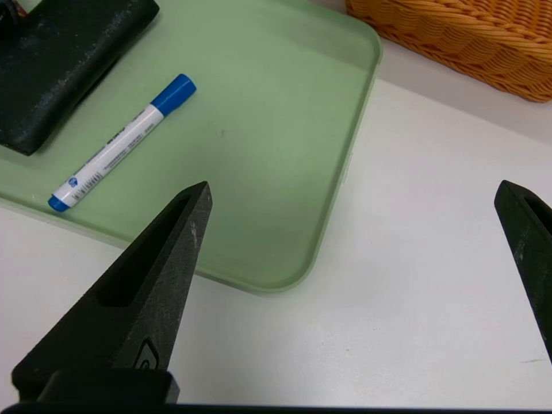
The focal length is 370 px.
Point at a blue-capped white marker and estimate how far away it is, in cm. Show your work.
Location: (121, 141)
Opposite edges: (53, 209), (191, 79)
Size in the image = √((191 − 53)² + (209 − 79)²) = 190 px
Real size ≈ 14.4 cm
Depth = focal length × real size / size in the image = 370 × 14.4 / 190 = 28.0 cm
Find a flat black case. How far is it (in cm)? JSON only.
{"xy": [41, 69], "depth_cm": 27.1}
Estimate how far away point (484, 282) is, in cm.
31.0
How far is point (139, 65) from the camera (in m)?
0.325
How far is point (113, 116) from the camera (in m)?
0.309
